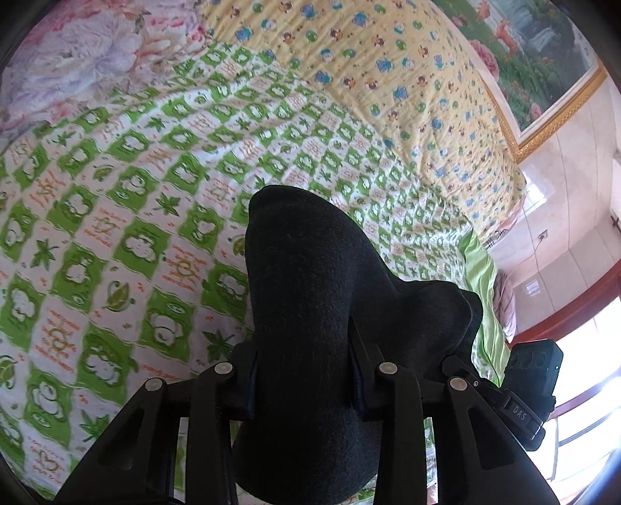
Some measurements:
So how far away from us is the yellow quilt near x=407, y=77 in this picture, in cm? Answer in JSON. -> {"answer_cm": 38.1}
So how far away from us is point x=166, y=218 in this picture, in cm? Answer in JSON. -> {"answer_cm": 18.2}
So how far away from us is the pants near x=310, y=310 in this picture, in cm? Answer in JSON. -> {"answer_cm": 9.0}
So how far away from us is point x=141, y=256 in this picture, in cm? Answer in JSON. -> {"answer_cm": 15.3}
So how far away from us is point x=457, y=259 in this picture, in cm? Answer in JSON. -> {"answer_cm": 61.9}
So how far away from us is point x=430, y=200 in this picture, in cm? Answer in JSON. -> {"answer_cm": 59.0}
